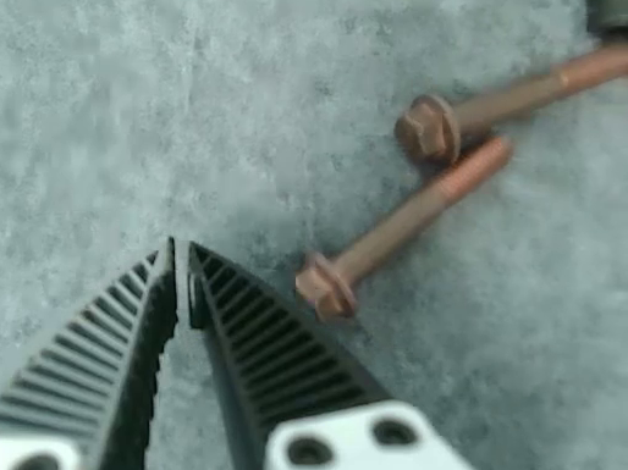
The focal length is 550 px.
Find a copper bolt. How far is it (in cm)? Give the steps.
Pixel: (430, 130)
Edges: (398, 140), (592, 87)
Apparent size = sqrt((592 - 398)^2 + (140 - 87)^2) = 201 px
Physical size ≈ 5.6 cm
Distance = focal length * physical size / apparent size = 550 * 5.6 / 201 = 15.3 cm
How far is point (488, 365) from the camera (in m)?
0.140
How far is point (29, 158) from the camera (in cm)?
15.5
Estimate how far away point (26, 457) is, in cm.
7.1
